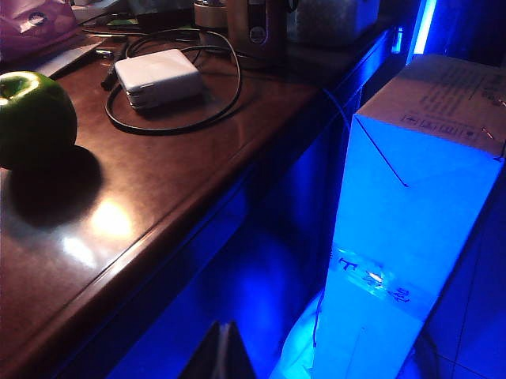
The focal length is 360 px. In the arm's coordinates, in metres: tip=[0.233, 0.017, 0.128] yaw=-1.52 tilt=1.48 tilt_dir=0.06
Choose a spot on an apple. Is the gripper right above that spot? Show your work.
Apple: pixel (35, 120)
Going straight down, the gripper lands: below the picture
Error right in the picture: about -0.168 m
Error up in the picture: about 0.195 m
Picture right, in the arm's axes = (cos(yaw), sin(yaw)) = (cos(-1.52), sin(-1.52)) = (0.051, -0.999)
Picture up, in the arm's axes = (-sin(yaw), cos(yaw)) = (0.999, 0.051)
Move = error right * picture right + error up * picture up = -0.168 * (0.051, -0.999) + 0.195 * (0.999, 0.051) = (0.186, 0.178) m
Target = tip + move = (0.233, 0.017) + (0.186, 0.178) = (0.419, 0.195) m
Distance to move = sqrt(0.186^2 + 0.178^2) = 0.257 m
Lined up (within 0.02 m)? 0.257 >= 0.02, so no
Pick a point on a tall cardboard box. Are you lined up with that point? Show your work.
Tall cardboard box: pixel (419, 229)
Going straight down, the gripper lands: below the picture
Error right in the picture: about 0.141 m
Error up in the picture: about 0.187 m
Picture right, in the arm's axes = (cos(yaw), sin(yaw)) = (cos(-1.52), sin(-1.52)) = (0.051, -0.999)
Picture up, in the arm's axes = (-sin(yaw), cos(yaw)) = (0.999, 0.051)
Move = error right * picture right + error up * picture up = 0.141 * (0.051, -0.999) + 0.187 * (0.999, 0.051) = (0.194, -0.131) m
Target = tip + move = (0.233, 0.017) + (0.194, -0.131) = (0.427, -0.114) m
Distance to move = sqrt(0.194^2 + (-0.131)^2) = 0.234 m
Lined up (within 0.02 m)? 0.234 >= 0.02, so no
